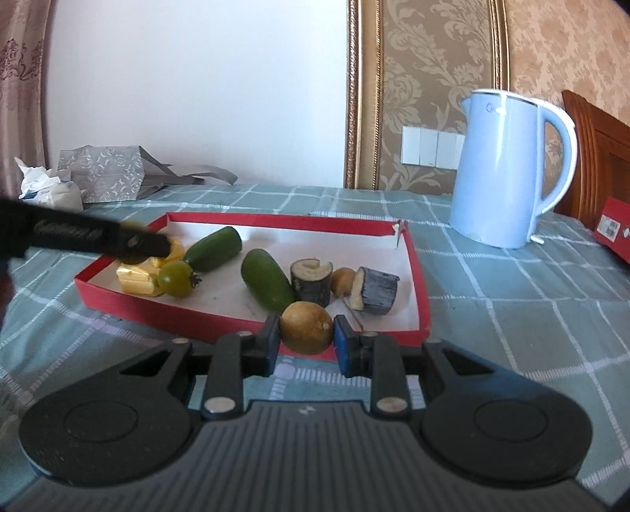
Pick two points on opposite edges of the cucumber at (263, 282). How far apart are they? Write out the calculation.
True span ≈ 3.3 cm
Endpoints: (251, 292), (282, 270)
Span in the image = sqrt((282 - 251)^2 + (292 - 270)^2) = 38 px
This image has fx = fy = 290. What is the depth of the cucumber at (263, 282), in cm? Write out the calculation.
Distance = focal length * true span / span in the image = 290 * 3.3 / 38 = 25.2 cm
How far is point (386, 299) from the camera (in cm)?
22.0
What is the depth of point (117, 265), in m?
0.285
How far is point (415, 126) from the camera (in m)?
0.610
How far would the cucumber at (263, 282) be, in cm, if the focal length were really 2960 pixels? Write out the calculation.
Distance = focal length * true span / span in the image = 2960 * 3.3 / 38 = 257.1 cm
